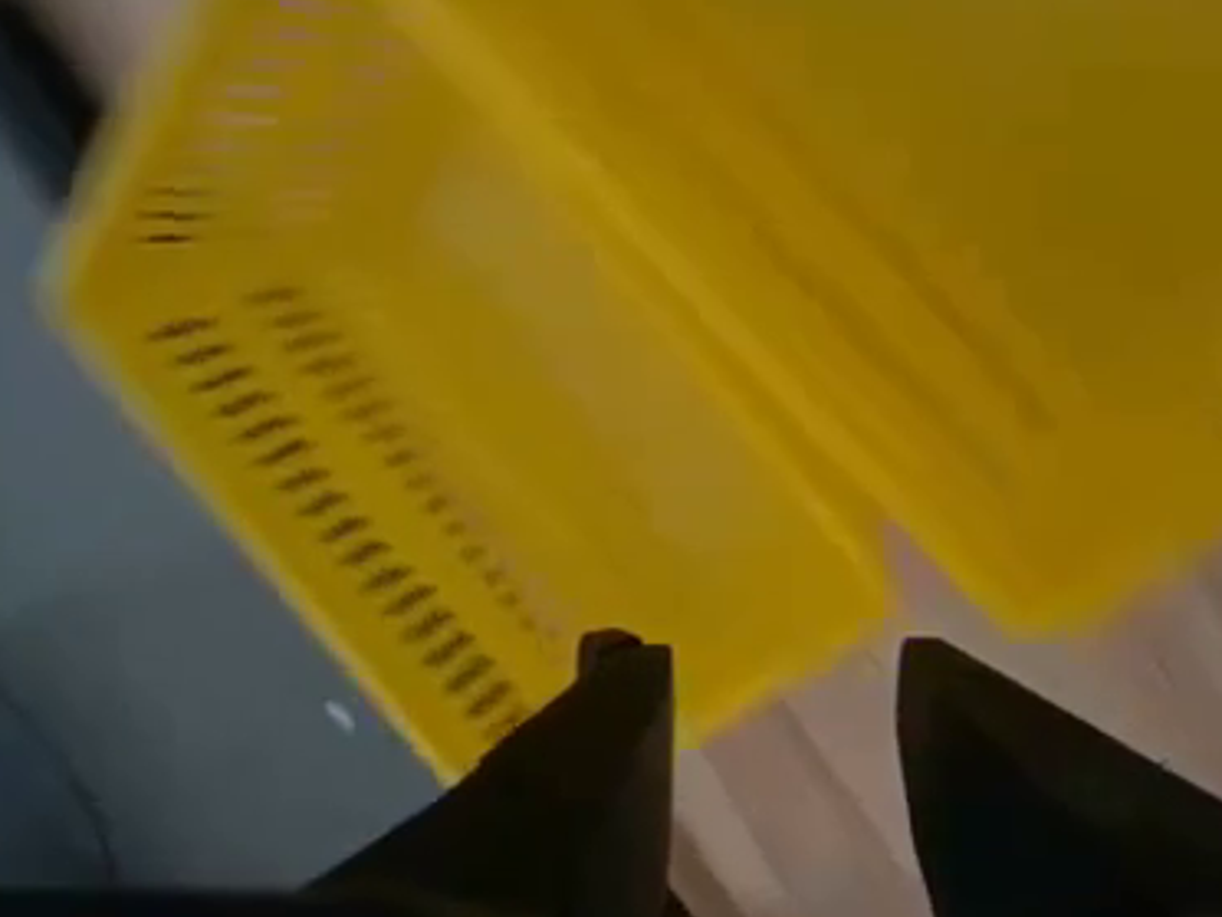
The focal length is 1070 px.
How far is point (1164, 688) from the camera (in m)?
0.205
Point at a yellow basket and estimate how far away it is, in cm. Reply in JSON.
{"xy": [484, 451], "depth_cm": 25.0}
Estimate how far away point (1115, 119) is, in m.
0.169
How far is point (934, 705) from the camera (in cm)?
9.3
